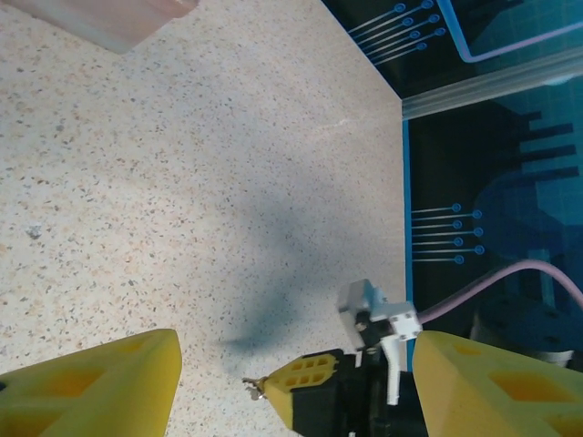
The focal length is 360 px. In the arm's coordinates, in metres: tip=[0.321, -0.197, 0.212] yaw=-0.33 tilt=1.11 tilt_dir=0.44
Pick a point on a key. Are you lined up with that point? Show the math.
Key: at (250, 390)
Spot straight below the gripper: (21, 313)
Error right in the picture ≈ 0.197 m
Error up in the picture ≈ -0.082 m
Picture right, in the arm's axes = (cos(yaw), sin(yaw)) = (cos(-0.33), sin(-0.33)) = (0.946, -0.324)
Picture up, in the arm's axes = (-sin(yaw), cos(yaw)) = (0.324, 0.946)
Move = error right × picture right + error up × picture up = 0.197 × (0.946, -0.324) + (-0.082) × (0.324, 0.946) = (0.160, -0.141) m
New position = tip + move = (0.321, -0.197) + (0.160, -0.141) = (0.481, -0.338) m
Length of the move = √(0.160² + (-0.141)²) = 0.213 m
Lined up (within 0.02 m)? 0.213 ≥ 0.02, so no
